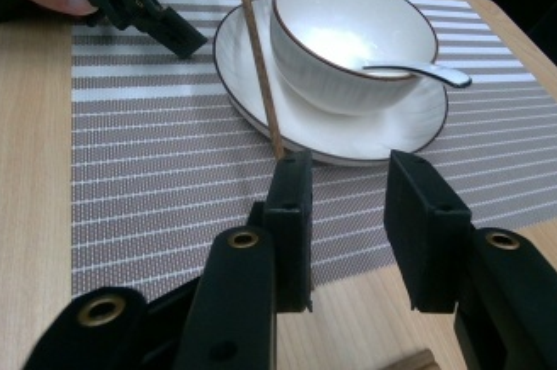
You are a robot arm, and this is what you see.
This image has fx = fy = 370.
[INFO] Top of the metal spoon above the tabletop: 9.1 cm
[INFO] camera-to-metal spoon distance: 20.0 cm
